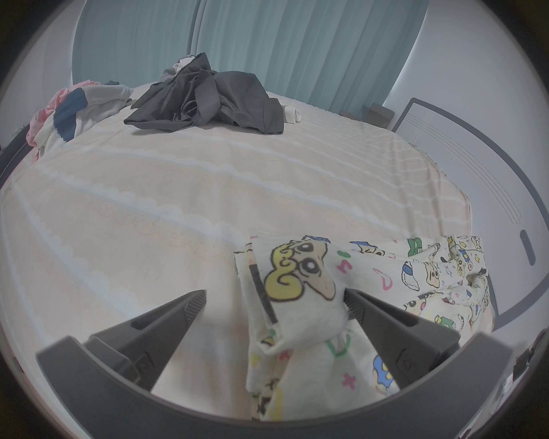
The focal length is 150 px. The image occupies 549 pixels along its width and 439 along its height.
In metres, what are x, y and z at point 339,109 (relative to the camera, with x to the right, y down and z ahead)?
(0.634, -1.068, 1.166)

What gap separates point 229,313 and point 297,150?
25.9 cm

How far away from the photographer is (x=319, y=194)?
182mm

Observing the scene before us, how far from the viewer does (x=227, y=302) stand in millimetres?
85

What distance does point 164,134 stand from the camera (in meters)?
0.189

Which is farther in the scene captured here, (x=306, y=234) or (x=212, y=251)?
(x=306, y=234)

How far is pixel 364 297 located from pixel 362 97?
175.6cm

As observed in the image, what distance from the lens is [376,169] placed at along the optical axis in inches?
12.76

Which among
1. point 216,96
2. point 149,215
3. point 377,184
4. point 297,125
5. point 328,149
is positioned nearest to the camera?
point 149,215

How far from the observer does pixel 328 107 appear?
1118 mm

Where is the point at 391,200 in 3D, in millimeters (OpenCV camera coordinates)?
(227, -37, 239)

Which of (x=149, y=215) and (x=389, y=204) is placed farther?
(x=389, y=204)

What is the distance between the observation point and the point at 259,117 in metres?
0.242

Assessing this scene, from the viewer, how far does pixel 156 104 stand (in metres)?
0.168

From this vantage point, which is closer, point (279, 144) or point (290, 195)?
point (290, 195)

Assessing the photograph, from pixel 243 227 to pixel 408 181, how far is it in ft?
1.713

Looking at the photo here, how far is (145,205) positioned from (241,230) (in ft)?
0.306

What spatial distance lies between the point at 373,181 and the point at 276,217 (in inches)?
9.85

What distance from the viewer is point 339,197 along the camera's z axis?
190 millimetres

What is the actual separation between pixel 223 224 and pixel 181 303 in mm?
69

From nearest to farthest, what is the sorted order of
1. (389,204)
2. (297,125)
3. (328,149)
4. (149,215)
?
1. (149,215)
2. (389,204)
3. (328,149)
4. (297,125)

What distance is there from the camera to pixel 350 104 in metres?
1.122

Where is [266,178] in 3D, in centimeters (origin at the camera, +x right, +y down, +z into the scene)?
(-0.9, -4.9, 17.3)
